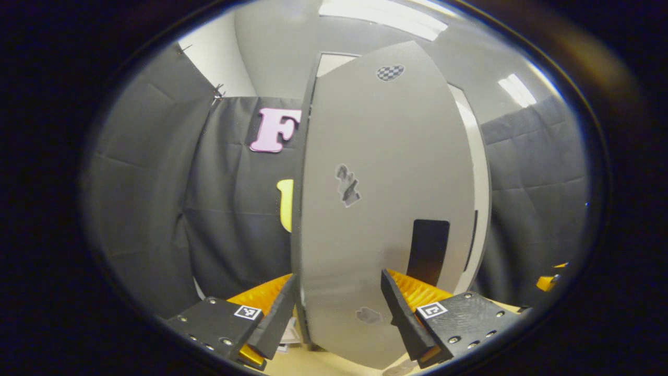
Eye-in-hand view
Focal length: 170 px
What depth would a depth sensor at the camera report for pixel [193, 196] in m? 0.643 metres.
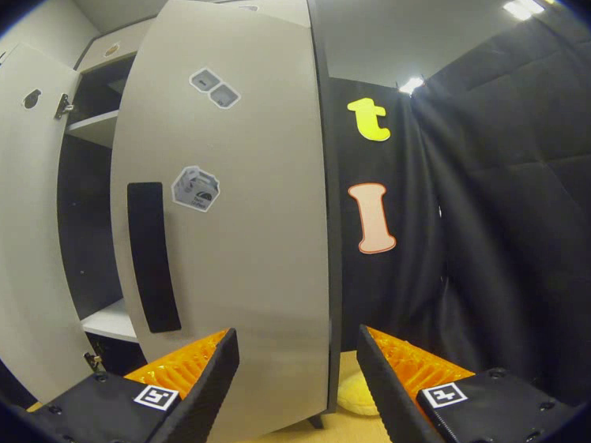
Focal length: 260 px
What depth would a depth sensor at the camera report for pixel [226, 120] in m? 0.268 metres.
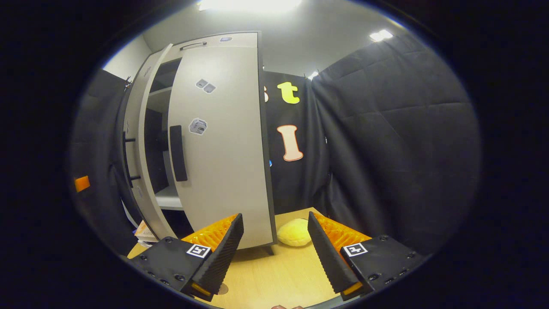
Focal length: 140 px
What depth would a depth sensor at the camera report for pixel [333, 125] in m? 1.019 metres.
